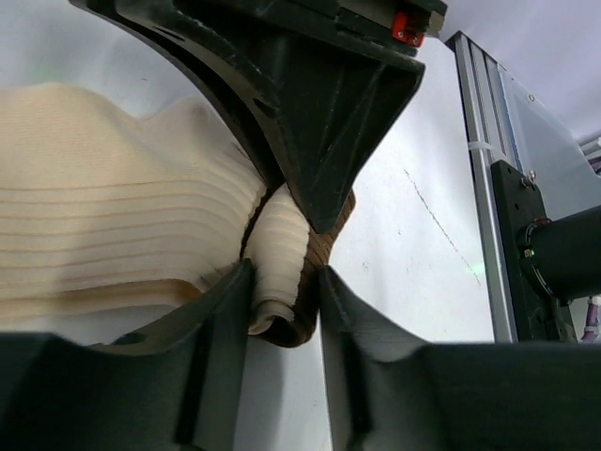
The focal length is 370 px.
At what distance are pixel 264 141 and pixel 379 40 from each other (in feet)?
0.188

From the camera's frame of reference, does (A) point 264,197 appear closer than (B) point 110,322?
No

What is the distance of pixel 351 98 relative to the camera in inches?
5.03

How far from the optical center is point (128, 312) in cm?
13.3

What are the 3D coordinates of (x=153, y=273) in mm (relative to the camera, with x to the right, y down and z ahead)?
(-54, 17, 137)

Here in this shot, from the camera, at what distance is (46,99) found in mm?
141

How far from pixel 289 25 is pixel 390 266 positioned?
0.160m

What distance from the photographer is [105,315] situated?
0.129m

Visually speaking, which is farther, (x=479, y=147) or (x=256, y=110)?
(x=479, y=147)

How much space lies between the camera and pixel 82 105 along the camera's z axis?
5.77 inches

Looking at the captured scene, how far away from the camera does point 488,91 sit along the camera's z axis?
417mm

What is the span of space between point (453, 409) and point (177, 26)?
82 millimetres

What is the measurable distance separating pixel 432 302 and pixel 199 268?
153 millimetres

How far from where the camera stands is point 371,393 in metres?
0.051

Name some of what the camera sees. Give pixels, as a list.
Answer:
- brown band (315,256)

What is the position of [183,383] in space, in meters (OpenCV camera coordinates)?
(-0.021, 0.028, 0.065)

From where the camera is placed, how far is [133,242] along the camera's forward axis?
0.454 ft

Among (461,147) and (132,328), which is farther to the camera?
(461,147)
